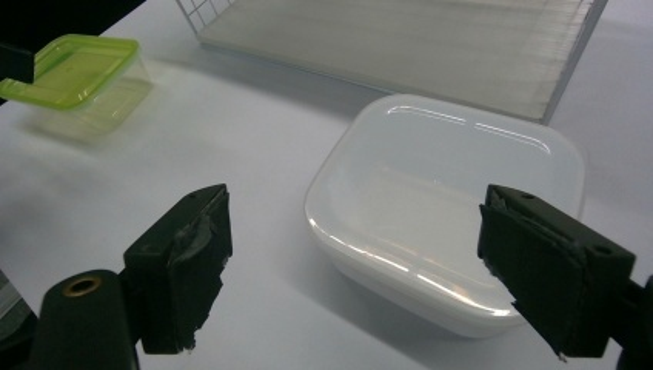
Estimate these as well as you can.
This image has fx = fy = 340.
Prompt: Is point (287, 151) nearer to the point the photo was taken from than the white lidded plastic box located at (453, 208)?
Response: No.

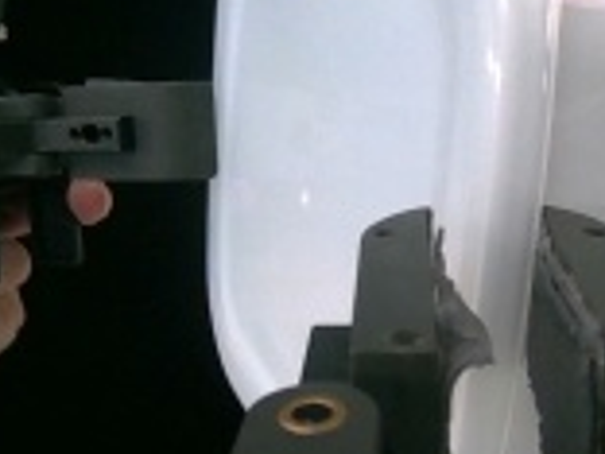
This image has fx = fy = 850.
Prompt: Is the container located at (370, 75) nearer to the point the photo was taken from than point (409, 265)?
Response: No.

